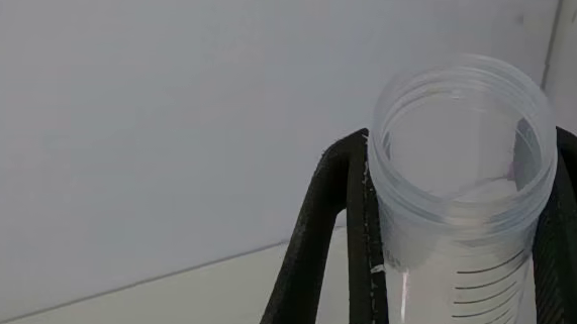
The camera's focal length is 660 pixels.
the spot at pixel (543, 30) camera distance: 11.5in
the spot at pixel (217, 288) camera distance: 14.4in
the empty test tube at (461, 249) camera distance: 5.4in
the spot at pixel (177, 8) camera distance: 9.7in
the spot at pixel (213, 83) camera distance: 10.9in
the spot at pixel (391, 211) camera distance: 5.6in
